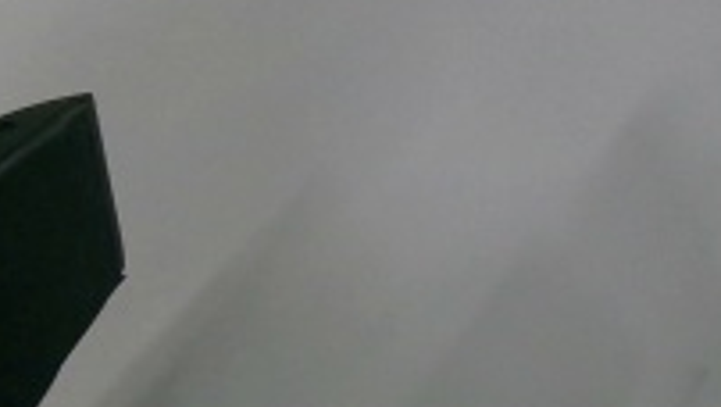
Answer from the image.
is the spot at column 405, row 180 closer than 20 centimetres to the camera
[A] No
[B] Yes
B
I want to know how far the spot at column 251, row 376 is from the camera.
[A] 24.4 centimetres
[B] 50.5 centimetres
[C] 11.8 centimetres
C
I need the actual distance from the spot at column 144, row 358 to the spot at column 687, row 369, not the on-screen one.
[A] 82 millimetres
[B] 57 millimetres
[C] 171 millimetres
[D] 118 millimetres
A
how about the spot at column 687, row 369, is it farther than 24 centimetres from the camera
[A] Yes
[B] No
B
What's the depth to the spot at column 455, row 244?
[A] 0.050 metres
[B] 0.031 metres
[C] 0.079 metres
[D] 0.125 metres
D
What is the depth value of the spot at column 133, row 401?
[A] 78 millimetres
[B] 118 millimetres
B
